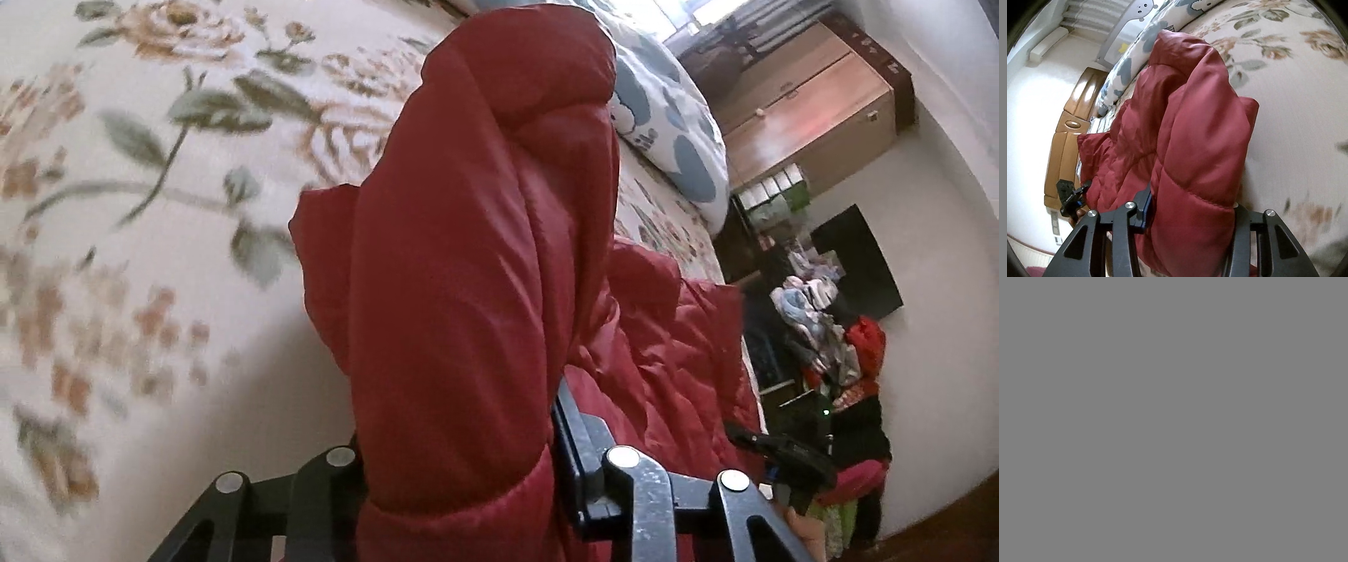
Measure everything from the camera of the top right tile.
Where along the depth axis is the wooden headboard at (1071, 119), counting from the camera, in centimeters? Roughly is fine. The wooden headboard at (1071, 119) is at a depth of 103 cm.
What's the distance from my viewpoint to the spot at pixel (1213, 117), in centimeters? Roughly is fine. Along the camera's viewing axis, the spot at pixel (1213, 117) is 7 cm out.
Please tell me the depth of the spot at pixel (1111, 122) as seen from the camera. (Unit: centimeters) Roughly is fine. The range from the camera to the spot at pixel (1111, 122) is 97 cm.
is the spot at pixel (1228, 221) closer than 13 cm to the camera Yes.
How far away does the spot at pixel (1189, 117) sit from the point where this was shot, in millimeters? In this image, the depth of the spot at pixel (1189, 117) is roughly 78 mm.
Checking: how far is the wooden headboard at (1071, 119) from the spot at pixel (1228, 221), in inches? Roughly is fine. Going straight from the wooden headboard at (1071, 119) to the spot at pixel (1228, 221) covers 62 in.
